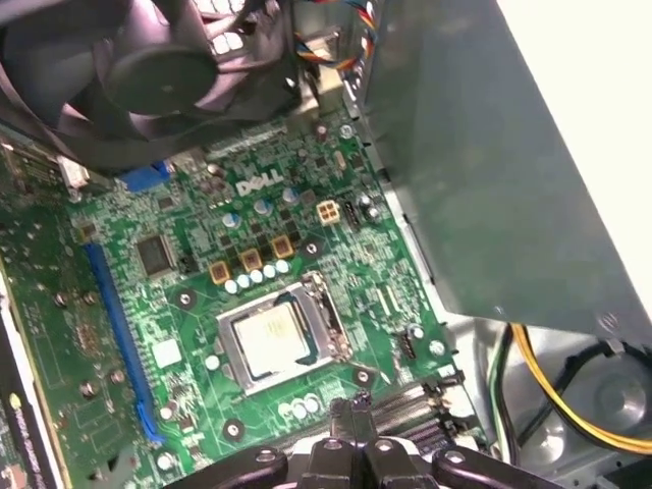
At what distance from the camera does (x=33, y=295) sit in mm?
161

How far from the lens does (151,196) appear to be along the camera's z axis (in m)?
0.23

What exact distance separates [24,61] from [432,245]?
0.589ft

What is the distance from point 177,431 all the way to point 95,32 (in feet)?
0.62

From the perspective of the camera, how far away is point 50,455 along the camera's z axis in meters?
0.14

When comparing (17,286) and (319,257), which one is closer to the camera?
(17,286)

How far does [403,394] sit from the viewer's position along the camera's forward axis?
0.21 meters

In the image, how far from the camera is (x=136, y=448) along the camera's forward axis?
0.698 ft

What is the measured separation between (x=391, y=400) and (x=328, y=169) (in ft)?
0.43

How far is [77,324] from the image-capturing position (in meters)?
0.18

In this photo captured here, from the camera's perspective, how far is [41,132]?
0.439 ft

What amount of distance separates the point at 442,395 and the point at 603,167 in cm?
15.1

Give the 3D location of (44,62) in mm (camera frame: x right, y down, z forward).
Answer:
(-82, -55, 117)

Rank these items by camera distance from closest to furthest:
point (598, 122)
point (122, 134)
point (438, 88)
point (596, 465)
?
point (598, 122)
point (438, 88)
point (122, 134)
point (596, 465)

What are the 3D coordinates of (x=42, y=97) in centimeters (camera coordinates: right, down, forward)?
(-9.0, -4.9, 12.7)

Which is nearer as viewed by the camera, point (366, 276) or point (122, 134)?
point (122, 134)

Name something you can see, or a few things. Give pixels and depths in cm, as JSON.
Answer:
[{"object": "cpu", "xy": [272, 338], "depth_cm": 21.4}, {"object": "green circuit board", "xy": [183, 305], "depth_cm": 22.2}]

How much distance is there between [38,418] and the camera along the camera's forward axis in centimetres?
14.7
